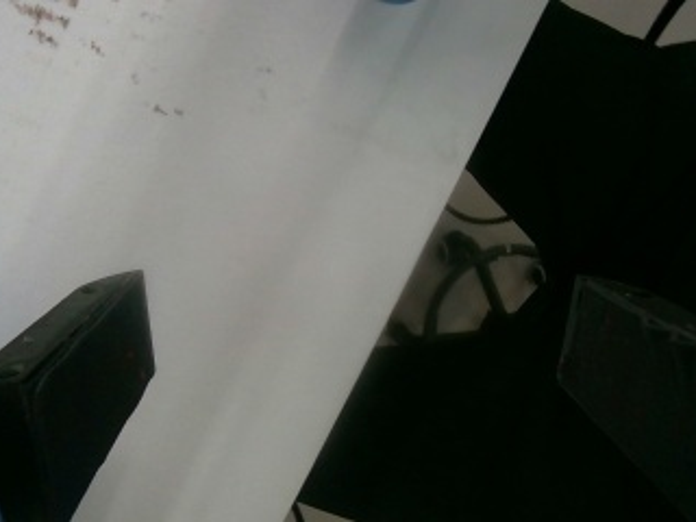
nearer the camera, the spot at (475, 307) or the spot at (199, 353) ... the spot at (199, 353)
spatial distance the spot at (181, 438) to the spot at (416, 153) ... 23 cm
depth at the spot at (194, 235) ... 27 cm
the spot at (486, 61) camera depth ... 32 cm
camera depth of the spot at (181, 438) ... 28 cm
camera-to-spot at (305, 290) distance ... 29 cm
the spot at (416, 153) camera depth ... 31 cm
